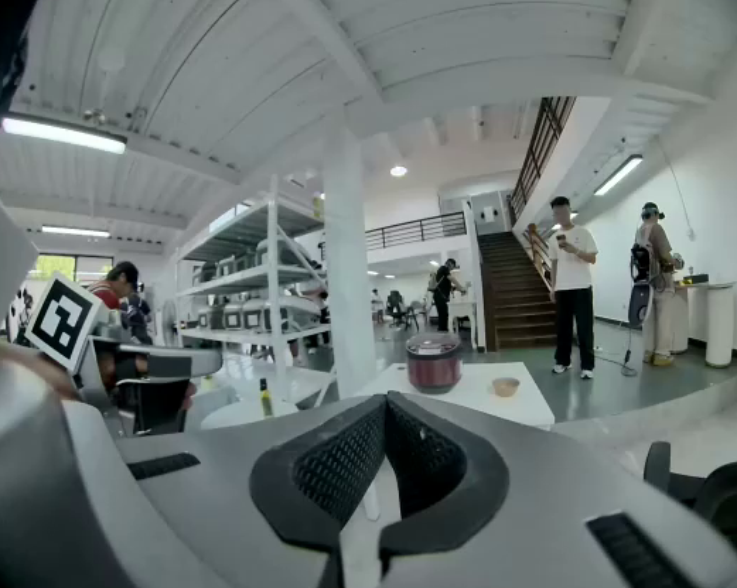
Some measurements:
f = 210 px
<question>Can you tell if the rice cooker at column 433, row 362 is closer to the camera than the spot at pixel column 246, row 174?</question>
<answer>yep</answer>
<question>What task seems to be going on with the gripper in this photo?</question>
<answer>Perhaps moving items on a white table</answer>
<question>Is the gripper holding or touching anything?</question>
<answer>No, its jaws are empty and it isn't touching anything.</answer>
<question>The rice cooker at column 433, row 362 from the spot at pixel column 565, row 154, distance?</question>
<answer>approx. 328 cm</answer>
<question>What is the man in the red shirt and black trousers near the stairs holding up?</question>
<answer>His shirt is white; he's holding what looks like a phone.</answer>
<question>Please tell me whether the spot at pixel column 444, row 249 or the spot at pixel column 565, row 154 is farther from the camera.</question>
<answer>the spot at pixel column 444, row 249</answer>
